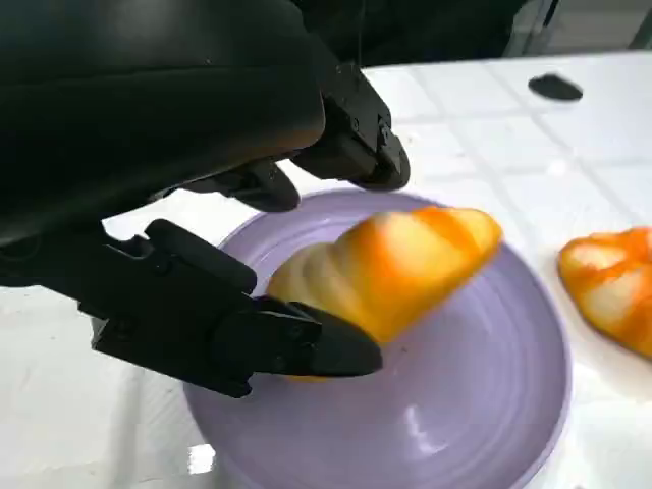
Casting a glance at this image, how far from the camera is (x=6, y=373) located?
211 mm

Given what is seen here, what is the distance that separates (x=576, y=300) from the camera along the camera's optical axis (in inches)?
9.53

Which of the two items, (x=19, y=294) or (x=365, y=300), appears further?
(x=19, y=294)

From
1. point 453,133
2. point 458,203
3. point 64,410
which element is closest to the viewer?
point 64,410

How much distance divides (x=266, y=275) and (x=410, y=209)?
0.106m

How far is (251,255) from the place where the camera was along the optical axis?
25.1 cm

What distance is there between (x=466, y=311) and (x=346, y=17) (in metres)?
0.533

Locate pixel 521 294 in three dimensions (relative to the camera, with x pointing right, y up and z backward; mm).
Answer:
(109, -28, -230)

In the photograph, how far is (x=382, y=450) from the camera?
0.186 m

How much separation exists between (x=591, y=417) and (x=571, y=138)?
0.274 meters

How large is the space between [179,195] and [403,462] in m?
0.242

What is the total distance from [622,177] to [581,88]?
163 mm

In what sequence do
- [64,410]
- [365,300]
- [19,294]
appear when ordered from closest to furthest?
[365,300] < [64,410] < [19,294]

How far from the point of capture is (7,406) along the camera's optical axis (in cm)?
19.9

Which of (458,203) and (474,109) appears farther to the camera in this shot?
(474,109)

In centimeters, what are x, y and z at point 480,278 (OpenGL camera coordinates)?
(9.1, -2.0, -24.6)

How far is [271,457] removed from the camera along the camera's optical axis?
178 millimetres

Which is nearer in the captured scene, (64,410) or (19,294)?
(64,410)

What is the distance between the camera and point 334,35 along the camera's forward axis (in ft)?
2.018

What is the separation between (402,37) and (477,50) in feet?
0.442

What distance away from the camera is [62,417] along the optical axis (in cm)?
19.6

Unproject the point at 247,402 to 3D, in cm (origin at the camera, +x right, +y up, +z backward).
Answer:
(-4.1, -7.7, -19.6)

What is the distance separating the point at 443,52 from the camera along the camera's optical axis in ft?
2.164
